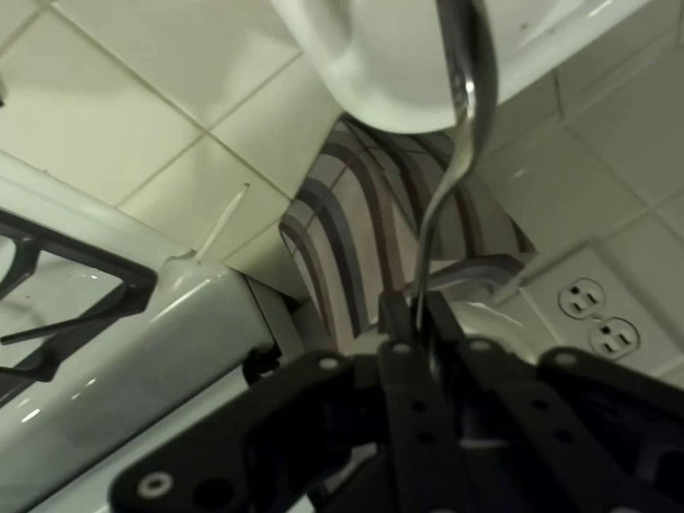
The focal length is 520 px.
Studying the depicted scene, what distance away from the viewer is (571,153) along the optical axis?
474 millimetres

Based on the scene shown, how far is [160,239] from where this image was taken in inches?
15.78

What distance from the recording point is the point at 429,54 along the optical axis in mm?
231

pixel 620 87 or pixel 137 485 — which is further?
pixel 620 87

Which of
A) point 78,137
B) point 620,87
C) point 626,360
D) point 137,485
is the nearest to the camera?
point 137,485

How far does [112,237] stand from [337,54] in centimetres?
27.0

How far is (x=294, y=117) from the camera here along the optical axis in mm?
359

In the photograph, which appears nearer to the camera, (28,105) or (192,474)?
(192,474)

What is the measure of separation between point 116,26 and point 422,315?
219mm

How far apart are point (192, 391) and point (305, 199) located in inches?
7.89

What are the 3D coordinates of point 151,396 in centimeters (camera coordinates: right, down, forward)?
(-18.1, 13.3, 48.6)

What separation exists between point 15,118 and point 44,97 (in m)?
0.021

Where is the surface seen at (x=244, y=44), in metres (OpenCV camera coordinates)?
(-0.057, -0.122, 0.299)

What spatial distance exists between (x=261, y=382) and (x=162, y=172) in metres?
0.268

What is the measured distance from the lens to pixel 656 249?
0.422 meters

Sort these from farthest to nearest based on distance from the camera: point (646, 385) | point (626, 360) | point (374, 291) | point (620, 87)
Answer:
point (620, 87) > point (626, 360) > point (374, 291) > point (646, 385)

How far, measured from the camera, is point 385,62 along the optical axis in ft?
0.684

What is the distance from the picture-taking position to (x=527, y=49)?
230 mm

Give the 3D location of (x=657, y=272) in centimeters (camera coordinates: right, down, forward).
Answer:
(24.5, 1.3, 41.8)

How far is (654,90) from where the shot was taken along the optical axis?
46.1 cm

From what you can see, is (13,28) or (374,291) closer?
(13,28)

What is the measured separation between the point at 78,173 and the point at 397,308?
253mm

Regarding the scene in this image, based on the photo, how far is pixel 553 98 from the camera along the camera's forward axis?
0.463 meters
